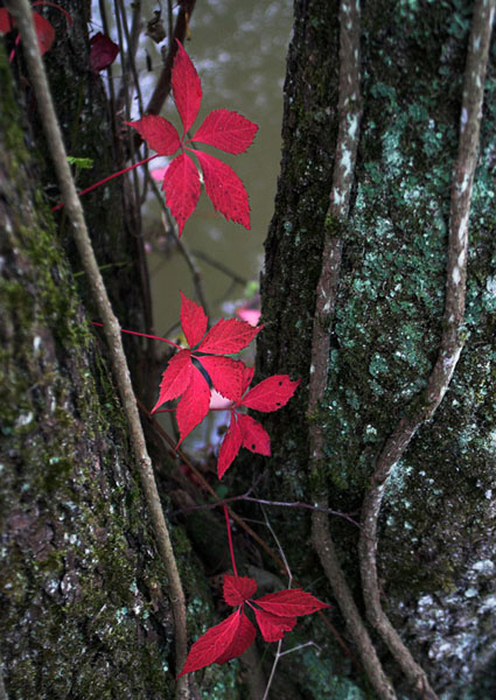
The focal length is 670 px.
A gripper closing on the red leaf @ (x=186, y=88) needs an opening of about 2.4 centimeters.
The span of the red leaf @ (x=186, y=88) along its longest direction is 7.4 centimeters.
